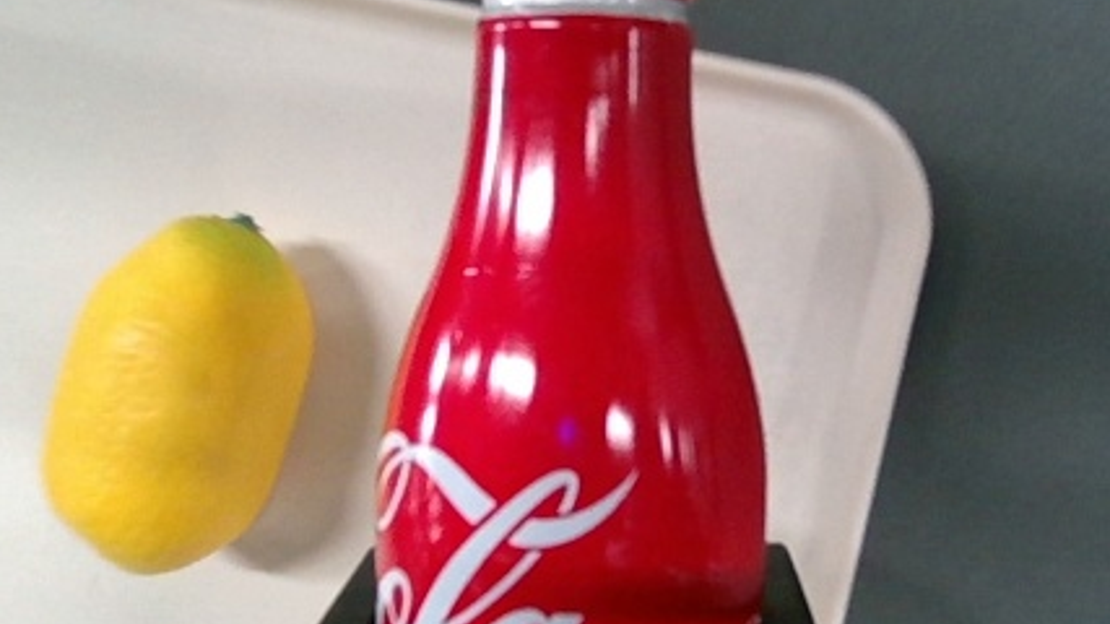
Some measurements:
width (the lemon) = 4.8 centimeters.
depth at the tray = 26.1 centimeters.
the lemon real-world length = 7.4 centimeters.
